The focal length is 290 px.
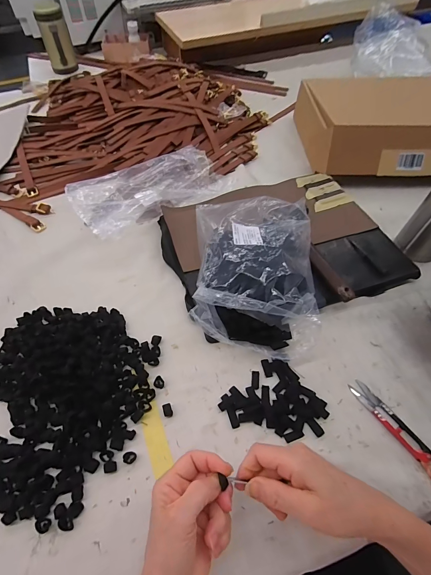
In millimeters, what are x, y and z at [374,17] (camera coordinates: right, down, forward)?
(467, -792, 976)

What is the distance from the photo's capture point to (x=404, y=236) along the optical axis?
52.9 cm

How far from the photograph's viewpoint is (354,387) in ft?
1.212

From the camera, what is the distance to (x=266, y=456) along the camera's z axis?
0.239 meters

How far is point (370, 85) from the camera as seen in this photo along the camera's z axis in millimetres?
725

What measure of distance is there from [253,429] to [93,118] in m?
0.784

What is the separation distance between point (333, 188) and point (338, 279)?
0.236 meters

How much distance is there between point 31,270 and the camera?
472 mm

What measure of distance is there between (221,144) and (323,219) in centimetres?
33.1

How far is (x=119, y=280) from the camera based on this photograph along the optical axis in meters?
0.463

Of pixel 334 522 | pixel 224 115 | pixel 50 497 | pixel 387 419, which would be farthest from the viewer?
pixel 224 115

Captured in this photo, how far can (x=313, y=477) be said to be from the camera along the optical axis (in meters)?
0.218

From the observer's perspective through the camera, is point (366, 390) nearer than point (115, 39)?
Yes

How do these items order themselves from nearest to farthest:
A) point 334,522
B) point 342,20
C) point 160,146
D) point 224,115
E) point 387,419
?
point 334,522, point 387,419, point 160,146, point 224,115, point 342,20

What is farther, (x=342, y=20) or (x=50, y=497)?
(x=342, y=20)

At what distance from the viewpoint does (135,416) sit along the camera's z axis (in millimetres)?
330

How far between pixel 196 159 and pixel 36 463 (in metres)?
0.585

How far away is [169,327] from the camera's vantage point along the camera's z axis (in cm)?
41.2

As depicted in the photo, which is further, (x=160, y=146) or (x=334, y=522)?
(x=160, y=146)

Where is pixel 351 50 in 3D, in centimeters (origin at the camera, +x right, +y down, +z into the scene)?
(40.6, -70.5, 97.6)

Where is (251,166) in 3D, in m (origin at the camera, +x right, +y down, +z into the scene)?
(0.076, -0.262, 0.674)

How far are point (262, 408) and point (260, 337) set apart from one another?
0.092 metres

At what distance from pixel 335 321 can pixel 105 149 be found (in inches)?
24.31
